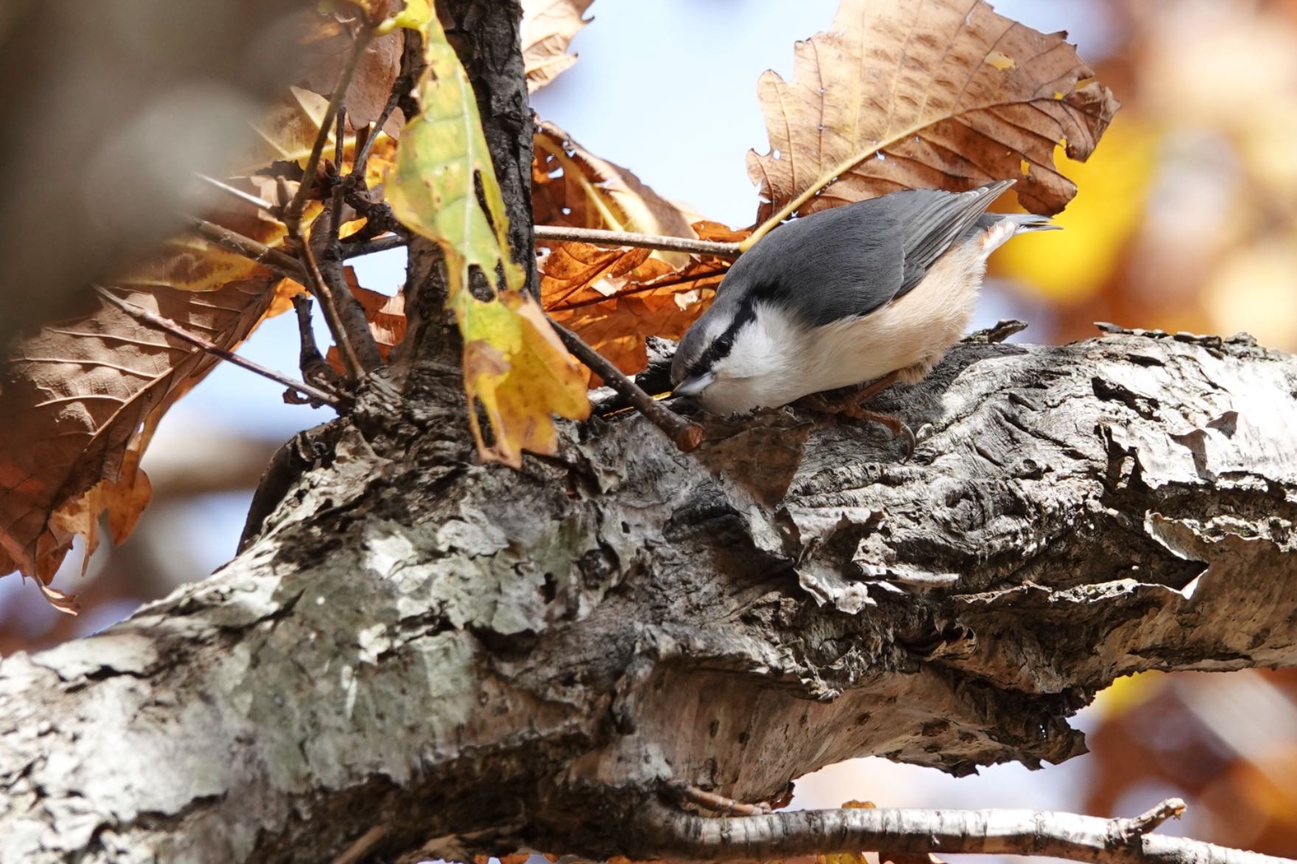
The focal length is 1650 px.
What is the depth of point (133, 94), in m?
0.222
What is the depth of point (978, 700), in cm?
38.7
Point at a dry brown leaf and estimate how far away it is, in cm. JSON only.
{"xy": [926, 102], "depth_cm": 45.6}
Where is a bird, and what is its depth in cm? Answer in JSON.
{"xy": [846, 301], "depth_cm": 48.4}
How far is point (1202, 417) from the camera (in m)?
0.416
